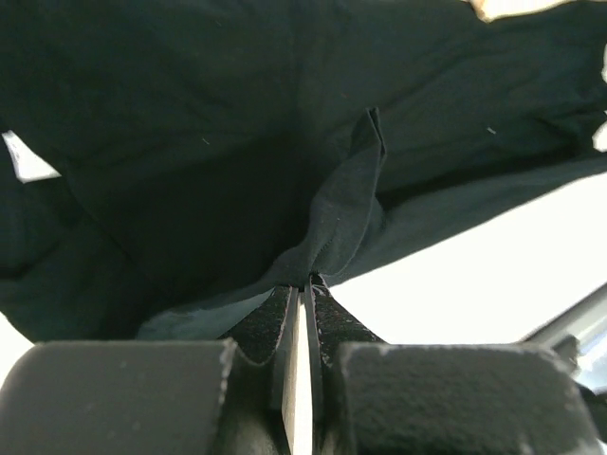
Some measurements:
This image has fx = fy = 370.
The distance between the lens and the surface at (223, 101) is 29cm.
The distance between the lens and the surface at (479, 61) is 39cm.
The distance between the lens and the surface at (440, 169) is 39cm.
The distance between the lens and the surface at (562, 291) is 53cm.
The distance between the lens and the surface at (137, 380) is 3cm.
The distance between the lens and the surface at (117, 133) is 26cm.
